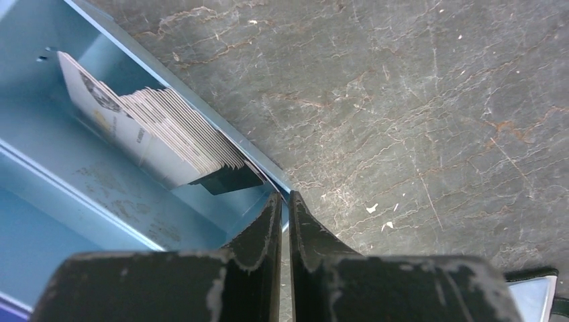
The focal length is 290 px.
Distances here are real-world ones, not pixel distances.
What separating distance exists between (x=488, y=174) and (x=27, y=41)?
34.2cm

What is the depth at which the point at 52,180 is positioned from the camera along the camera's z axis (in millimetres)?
143

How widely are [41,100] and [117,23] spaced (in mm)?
68

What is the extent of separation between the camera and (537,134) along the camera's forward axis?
0.848ft

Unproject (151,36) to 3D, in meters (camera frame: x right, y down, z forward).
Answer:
(-0.094, -0.086, 0.198)

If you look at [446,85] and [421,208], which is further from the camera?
[421,208]

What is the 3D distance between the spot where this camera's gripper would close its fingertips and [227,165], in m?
0.038

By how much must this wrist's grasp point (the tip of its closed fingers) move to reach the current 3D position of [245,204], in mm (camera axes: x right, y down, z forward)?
(-34, 16, 88)

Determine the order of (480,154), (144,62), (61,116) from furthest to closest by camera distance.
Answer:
(480,154) > (61,116) > (144,62)

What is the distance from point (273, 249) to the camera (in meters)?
0.081

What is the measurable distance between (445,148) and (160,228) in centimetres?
23.2

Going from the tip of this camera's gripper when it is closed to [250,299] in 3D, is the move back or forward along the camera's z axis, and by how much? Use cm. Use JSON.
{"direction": "back", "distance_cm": 10.1}

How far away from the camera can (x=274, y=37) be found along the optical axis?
0.683 ft

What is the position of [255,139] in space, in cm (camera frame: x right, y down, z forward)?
(-2.6, -1.7, 22.5)

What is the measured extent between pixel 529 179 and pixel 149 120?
324mm

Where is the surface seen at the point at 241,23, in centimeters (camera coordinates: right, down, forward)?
(-3.4, -9.7, 20.3)

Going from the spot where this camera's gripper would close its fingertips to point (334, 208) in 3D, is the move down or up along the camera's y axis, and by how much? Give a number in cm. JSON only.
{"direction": "down", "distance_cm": 2.1}

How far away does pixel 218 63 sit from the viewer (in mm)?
208

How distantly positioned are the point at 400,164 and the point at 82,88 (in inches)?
9.08

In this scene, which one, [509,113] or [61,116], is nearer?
[61,116]

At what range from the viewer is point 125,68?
201mm

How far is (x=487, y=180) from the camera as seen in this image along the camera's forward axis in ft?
0.867

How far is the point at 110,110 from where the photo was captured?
0.158 metres

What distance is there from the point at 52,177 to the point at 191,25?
5.00 inches

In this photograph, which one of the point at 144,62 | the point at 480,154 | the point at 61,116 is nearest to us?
the point at 144,62

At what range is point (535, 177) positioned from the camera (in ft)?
0.888
